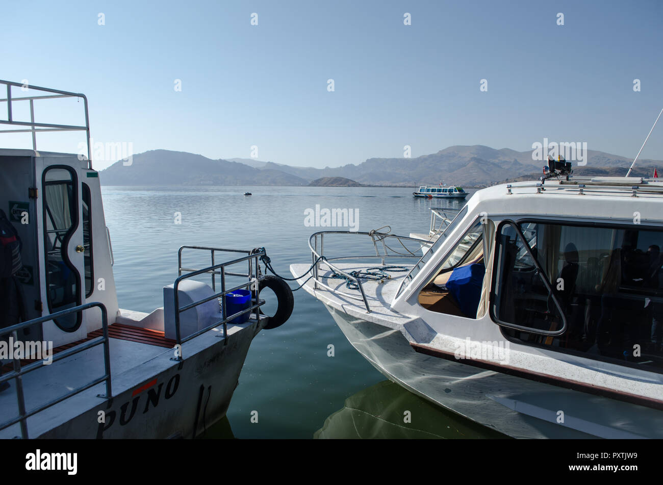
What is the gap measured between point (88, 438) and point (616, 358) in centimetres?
505

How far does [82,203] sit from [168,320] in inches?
69.7

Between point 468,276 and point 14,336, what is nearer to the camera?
point 14,336

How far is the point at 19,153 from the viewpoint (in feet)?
14.4

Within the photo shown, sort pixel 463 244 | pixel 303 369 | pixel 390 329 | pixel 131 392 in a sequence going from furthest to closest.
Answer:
pixel 463 244
pixel 303 369
pixel 390 329
pixel 131 392

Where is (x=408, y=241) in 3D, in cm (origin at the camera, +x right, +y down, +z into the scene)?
(389, -5, 2069)

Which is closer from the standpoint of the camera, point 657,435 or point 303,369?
point 657,435

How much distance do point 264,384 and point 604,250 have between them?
17.0 ft

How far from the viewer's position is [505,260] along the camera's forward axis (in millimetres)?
4465

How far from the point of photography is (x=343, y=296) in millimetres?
6094

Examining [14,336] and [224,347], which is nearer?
[14,336]

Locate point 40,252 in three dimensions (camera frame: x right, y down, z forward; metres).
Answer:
(-3.22, 0.11, 4.54)

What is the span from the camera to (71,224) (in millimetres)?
4895

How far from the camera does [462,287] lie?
5.21 meters

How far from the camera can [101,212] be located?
5.29 metres

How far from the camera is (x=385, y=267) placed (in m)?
7.66

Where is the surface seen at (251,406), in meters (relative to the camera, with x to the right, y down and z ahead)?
(-1.19, 2.45, 6.14)

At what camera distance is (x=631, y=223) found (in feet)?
13.2

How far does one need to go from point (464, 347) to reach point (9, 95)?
5.72 m

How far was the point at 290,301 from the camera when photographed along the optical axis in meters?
6.27

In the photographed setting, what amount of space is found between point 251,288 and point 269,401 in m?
1.83

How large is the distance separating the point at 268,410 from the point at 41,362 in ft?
11.9

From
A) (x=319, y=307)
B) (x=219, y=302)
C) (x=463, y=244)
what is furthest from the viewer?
(x=319, y=307)
